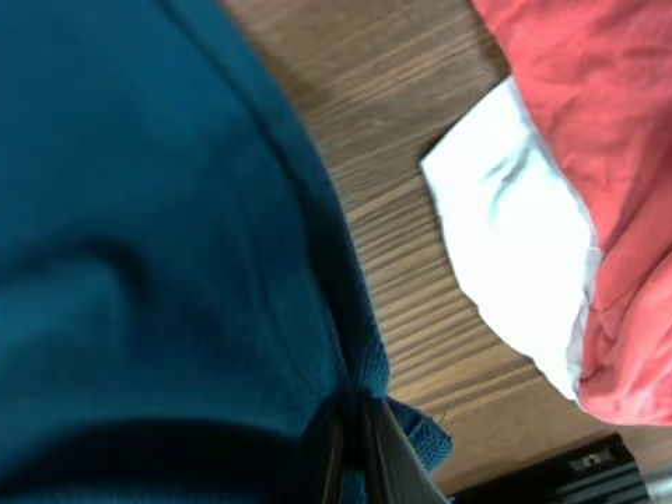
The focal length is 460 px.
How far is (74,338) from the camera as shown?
0.200 metres

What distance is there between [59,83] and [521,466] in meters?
0.323

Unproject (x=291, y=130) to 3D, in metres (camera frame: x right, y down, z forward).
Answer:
(-0.015, -0.042, 0.157)

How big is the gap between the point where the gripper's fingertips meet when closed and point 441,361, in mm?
147

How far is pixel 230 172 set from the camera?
6.54 inches

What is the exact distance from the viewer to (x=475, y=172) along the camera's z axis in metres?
0.170

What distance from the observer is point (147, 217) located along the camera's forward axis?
176 mm

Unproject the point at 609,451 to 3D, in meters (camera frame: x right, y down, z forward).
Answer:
(0.172, 0.125, 0.274)

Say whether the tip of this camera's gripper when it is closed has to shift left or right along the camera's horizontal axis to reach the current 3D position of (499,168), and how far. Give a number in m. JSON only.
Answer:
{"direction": "right", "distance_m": 0.057}

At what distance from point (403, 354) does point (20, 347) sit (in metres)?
0.173

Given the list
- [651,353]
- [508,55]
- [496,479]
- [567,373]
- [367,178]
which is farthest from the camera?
[496,479]

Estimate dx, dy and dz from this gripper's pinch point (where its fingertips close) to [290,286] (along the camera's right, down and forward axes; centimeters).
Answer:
(-2.2, -2.1, 8.0)

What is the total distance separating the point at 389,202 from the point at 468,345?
93 millimetres

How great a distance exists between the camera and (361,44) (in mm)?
147

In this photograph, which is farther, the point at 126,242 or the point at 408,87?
the point at 126,242

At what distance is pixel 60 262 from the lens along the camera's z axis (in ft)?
0.608

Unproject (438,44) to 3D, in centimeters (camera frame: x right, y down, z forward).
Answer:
(3.4, -6.8, 14.7)

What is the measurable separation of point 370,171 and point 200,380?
0.115 m

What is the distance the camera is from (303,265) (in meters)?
0.171

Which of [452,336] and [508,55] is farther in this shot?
[452,336]

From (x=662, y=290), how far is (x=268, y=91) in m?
0.165

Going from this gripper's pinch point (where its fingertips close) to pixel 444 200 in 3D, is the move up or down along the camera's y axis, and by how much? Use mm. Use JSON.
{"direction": "up", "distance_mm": 55}

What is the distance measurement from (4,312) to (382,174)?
0.167 m

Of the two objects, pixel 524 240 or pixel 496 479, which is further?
pixel 496 479

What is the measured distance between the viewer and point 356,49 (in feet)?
0.483

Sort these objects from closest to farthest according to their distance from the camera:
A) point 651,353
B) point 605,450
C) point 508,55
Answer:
point 508,55, point 651,353, point 605,450

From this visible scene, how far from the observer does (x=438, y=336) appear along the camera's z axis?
221 mm
